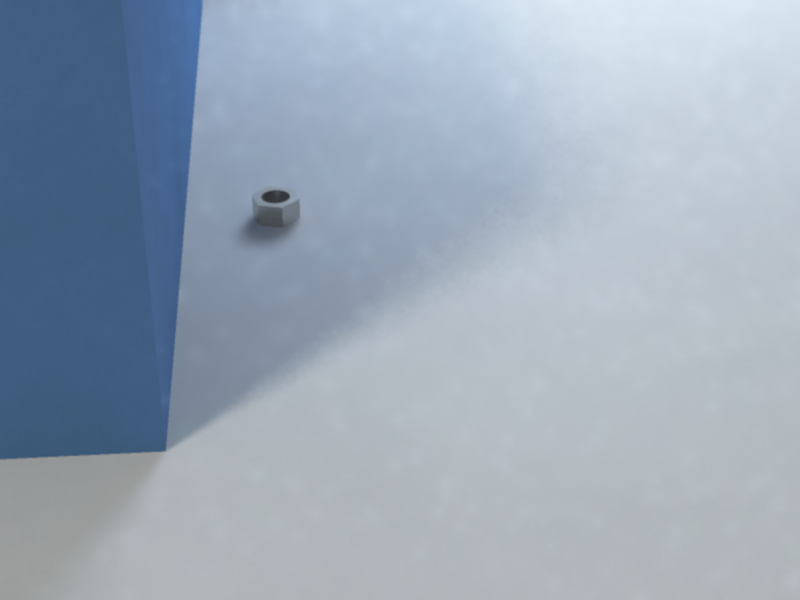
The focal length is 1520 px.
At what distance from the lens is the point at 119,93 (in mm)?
311

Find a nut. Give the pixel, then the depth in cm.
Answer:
[276, 206], 45.0 cm

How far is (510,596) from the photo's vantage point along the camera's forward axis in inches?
12.45

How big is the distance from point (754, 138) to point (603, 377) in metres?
0.16

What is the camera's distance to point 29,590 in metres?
0.32

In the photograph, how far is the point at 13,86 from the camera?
1.011 ft

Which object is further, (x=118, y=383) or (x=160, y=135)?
(x=160, y=135)

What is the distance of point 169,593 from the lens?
31.7 cm

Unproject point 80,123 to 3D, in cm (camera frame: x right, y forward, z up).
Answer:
(-6.6, 31.4, 3.7)

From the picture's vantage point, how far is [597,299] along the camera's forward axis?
418 millimetres

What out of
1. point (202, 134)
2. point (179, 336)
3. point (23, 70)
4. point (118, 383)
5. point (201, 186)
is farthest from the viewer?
point (202, 134)

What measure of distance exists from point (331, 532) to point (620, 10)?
338 millimetres

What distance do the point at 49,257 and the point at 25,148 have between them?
26mm

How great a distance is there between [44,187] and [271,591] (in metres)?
0.10

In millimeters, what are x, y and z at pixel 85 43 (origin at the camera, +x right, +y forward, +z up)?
(-63, 305, 52)

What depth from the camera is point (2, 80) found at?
0.31m

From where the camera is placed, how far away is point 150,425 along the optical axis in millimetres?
354

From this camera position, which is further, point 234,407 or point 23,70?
point 234,407
